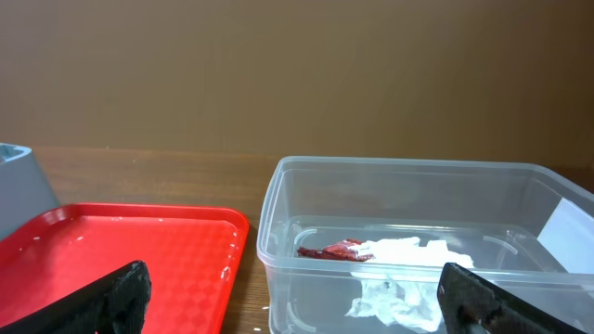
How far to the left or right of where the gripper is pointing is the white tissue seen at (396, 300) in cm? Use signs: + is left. -9.4
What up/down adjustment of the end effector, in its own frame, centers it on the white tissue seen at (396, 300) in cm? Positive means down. 15.7
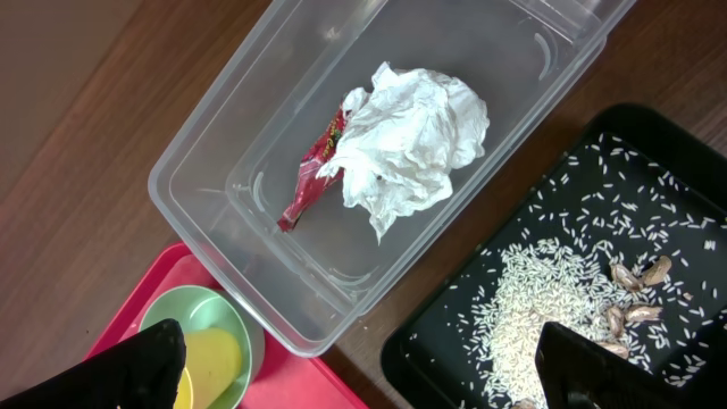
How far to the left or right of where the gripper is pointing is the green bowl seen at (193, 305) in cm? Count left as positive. 15.6
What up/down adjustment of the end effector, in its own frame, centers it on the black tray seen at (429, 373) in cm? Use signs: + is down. 19.0
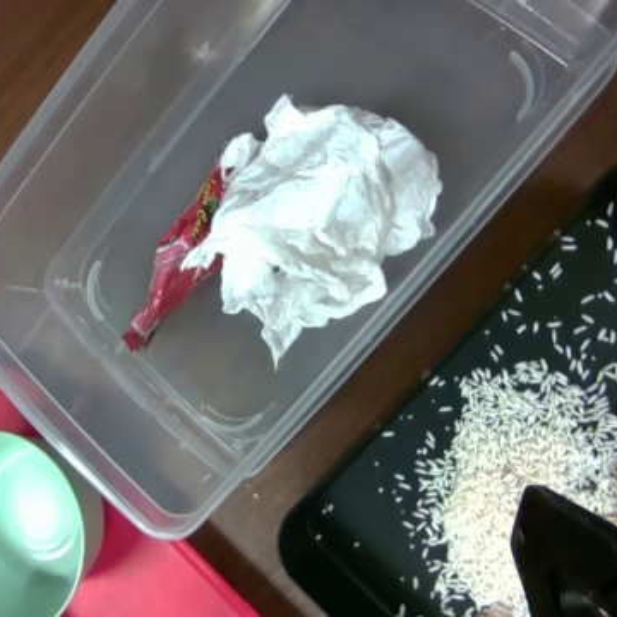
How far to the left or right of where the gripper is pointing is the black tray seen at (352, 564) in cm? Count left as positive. -5.9
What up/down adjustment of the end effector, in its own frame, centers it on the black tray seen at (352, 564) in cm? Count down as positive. 19.1
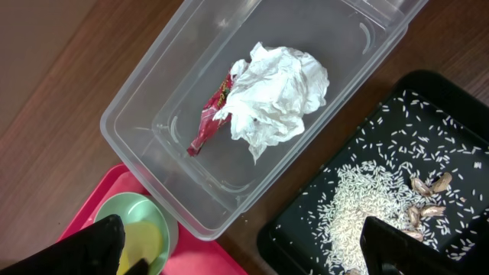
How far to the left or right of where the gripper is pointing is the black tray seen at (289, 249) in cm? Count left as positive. -5.9
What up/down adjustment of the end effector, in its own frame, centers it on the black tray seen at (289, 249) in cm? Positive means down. 18.9
